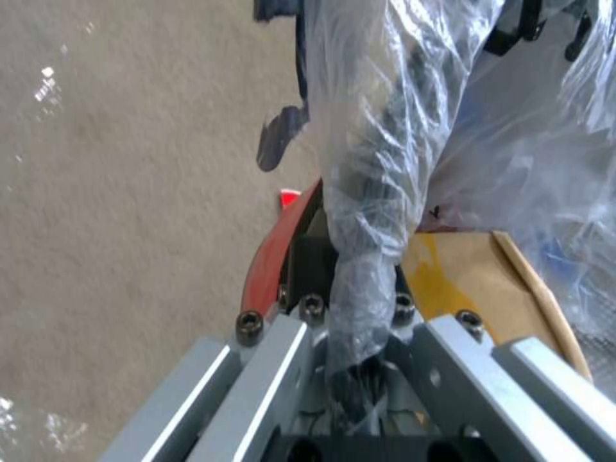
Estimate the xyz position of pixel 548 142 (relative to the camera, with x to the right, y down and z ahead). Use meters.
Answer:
(0.128, -0.035, 0.165)

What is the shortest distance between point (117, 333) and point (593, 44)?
0.49m

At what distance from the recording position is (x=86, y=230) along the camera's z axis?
1.382 feet

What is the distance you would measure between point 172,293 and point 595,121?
47.7 centimetres

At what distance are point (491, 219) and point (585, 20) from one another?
0.274ft

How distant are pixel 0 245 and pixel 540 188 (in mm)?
532

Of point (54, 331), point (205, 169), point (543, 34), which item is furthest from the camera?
point (205, 169)

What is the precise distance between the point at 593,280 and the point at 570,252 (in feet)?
0.06

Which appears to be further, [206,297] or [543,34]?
[206,297]

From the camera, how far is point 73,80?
46.0cm

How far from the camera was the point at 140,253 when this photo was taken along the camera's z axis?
1.486 feet

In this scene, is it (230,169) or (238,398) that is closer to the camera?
(238,398)

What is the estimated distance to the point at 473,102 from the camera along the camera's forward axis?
0.16 metres

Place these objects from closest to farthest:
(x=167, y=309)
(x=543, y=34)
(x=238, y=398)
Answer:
(x=238, y=398) → (x=543, y=34) → (x=167, y=309)

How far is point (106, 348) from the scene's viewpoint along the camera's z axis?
400 mm

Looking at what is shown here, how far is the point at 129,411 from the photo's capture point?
397mm

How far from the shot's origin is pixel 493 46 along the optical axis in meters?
0.14

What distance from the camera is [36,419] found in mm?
347

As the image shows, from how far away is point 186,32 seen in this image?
0.60 meters

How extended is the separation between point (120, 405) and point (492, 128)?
456 millimetres

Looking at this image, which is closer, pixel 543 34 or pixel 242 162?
pixel 543 34

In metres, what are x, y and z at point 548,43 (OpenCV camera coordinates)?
(0.108, -0.063, 0.140)

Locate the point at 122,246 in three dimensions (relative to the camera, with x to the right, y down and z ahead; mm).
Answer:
(-263, 17, 443)
